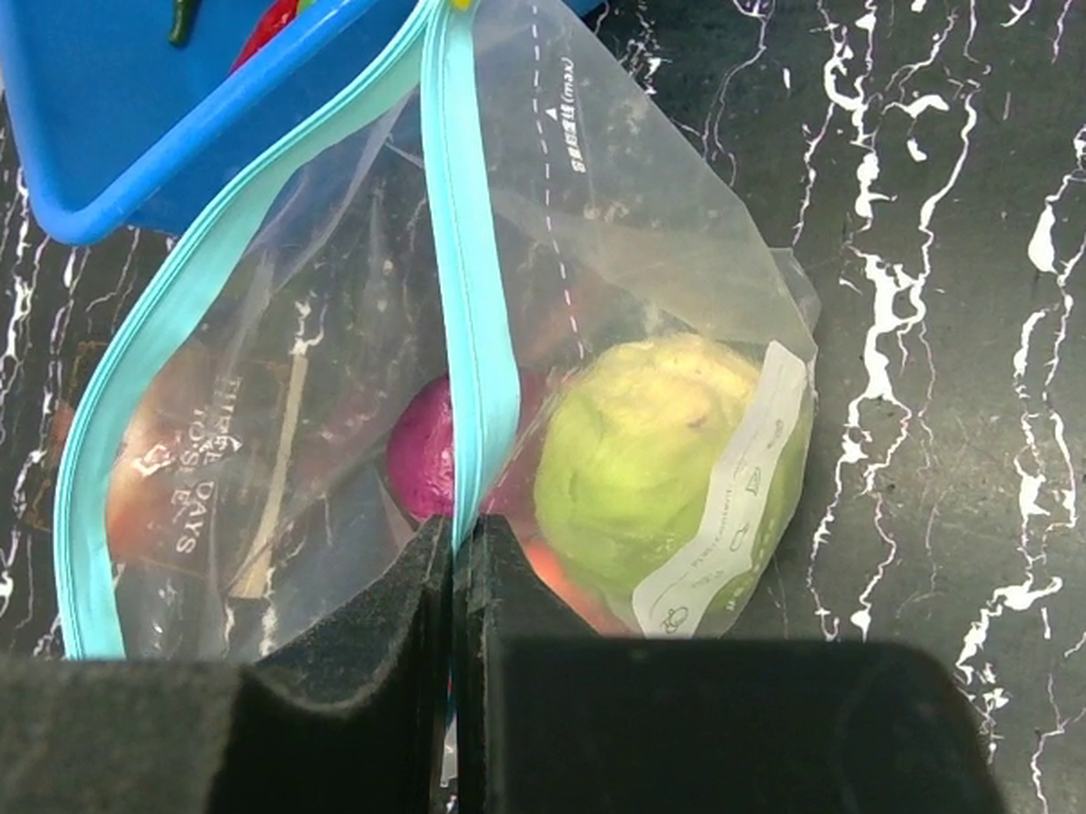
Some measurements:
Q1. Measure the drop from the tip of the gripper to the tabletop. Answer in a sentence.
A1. I'd estimate 22.5cm.

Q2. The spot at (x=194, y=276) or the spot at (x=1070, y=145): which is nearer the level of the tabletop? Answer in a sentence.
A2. The spot at (x=1070, y=145) is lower.

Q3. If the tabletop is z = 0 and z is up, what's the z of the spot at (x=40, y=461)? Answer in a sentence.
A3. Its height is 0.0cm.

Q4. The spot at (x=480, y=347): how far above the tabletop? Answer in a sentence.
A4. Its height is 24.5cm.

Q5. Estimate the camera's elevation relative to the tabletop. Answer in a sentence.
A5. It's 35.7cm up.

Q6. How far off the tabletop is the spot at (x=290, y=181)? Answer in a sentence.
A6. It's 23.8cm up.

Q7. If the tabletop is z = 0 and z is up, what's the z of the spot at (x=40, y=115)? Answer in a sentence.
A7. It's 12.1cm up.

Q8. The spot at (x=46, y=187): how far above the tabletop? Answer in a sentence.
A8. It's 12.6cm up.

